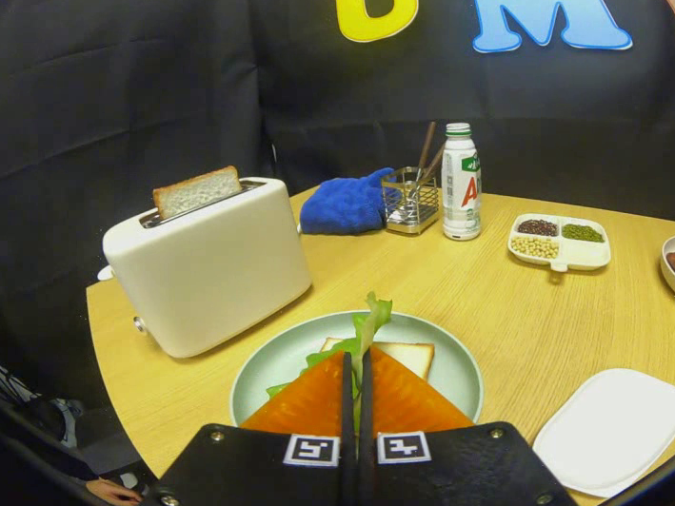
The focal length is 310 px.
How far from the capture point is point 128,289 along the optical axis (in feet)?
0.816

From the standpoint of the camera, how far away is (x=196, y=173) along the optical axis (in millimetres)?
1004

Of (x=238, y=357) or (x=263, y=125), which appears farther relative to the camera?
(x=263, y=125)

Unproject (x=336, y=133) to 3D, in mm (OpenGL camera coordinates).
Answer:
(-6, 411, -876)

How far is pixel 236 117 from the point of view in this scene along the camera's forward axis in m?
1.023

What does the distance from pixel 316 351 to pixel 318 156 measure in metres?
0.836

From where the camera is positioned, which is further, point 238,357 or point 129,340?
point 129,340

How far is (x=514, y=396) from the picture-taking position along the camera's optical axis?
0.206 m

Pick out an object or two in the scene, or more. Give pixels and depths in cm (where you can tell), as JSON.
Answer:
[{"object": "white tray", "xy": [614, 430]}, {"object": "plate", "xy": [457, 370], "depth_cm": 23.4}, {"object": "lettuce", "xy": [369, 322]}, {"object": "toaster", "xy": [209, 275], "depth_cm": 29.8}, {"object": "bread slice", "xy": [411, 354], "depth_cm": 25.7}]

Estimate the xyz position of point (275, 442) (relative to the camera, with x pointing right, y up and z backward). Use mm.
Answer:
(-17, -58, -67)

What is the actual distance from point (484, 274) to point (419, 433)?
0.369 m

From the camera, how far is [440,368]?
0.247 metres

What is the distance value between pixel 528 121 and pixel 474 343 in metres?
0.520

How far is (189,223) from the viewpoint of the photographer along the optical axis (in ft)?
0.879

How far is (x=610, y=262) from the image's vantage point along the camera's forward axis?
0.330m

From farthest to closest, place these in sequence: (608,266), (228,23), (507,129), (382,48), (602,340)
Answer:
(228,23), (382,48), (507,129), (608,266), (602,340)

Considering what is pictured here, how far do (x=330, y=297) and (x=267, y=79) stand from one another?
1.006 metres

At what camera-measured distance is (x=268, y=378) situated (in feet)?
0.868
